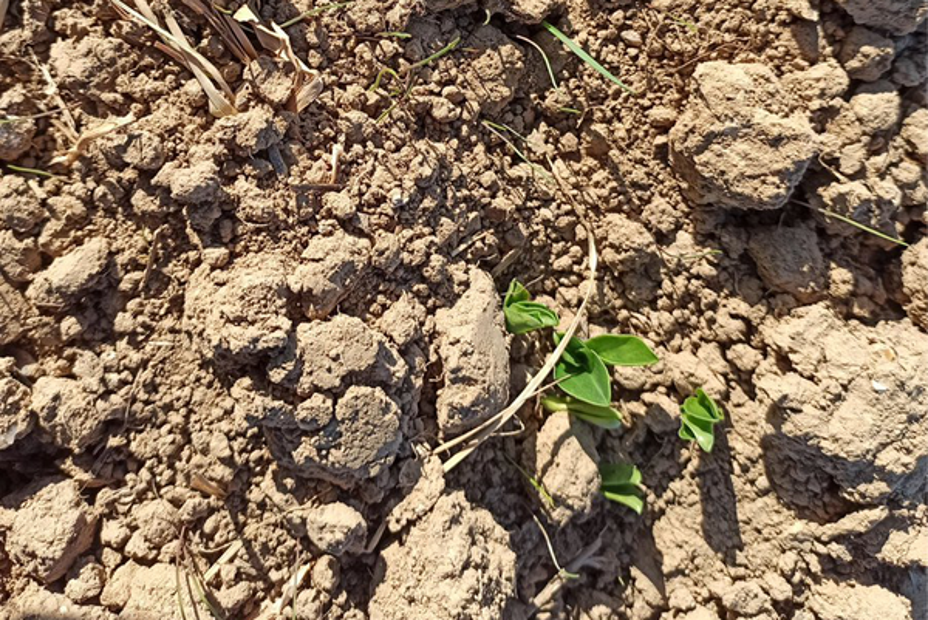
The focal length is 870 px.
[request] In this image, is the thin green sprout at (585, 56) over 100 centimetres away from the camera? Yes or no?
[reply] no
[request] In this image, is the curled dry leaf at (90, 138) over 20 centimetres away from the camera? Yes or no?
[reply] yes
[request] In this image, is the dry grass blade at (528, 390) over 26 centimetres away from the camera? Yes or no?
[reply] yes
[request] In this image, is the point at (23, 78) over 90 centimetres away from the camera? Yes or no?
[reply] no
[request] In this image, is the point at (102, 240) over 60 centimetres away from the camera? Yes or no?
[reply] no
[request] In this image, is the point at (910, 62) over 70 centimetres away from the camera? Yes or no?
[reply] no
